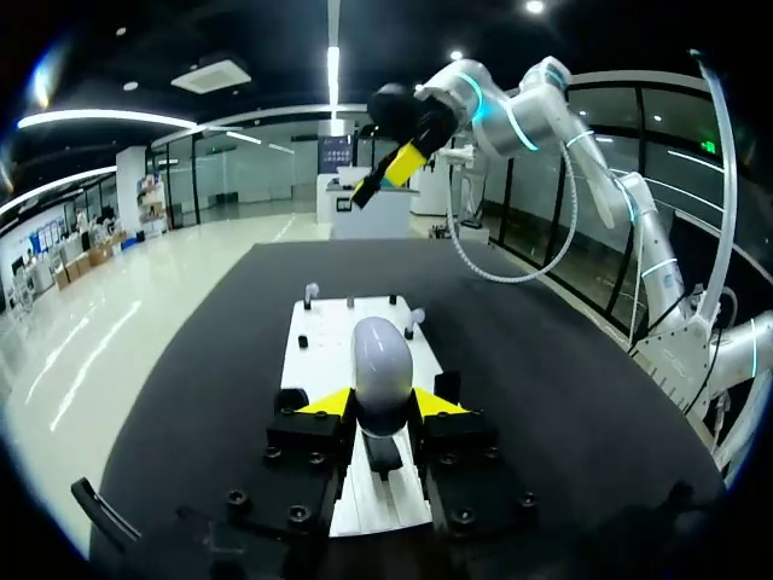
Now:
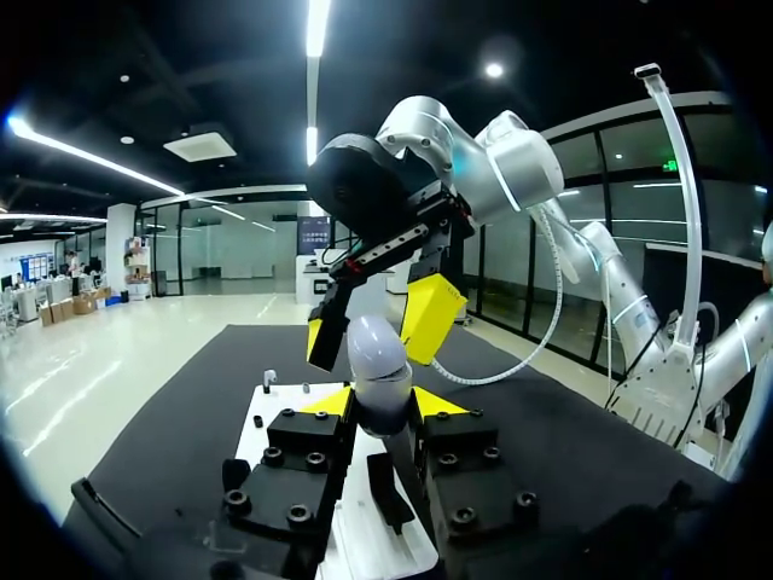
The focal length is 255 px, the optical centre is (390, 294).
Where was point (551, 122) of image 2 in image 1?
[594, 66]
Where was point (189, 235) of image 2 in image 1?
[203, 165]
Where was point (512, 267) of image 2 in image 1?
[539, 201]
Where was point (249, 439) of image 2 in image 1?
[295, 363]
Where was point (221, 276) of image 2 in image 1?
[239, 200]
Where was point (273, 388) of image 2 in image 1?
[315, 304]
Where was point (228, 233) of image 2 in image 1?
[245, 158]
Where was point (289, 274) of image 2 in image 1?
[309, 194]
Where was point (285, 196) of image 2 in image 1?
[304, 117]
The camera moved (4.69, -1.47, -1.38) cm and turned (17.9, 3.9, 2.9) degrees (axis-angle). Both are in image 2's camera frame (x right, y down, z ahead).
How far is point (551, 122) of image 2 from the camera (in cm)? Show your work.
Match in image 1: (594, 66)
Lens distortion: too large to triangulate
Depth ≈ 207.0 cm
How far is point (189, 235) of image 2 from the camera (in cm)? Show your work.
Match in image 1: (203, 165)
Lens distortion: too large to triangulate
Depth ≈ 396.4 cm
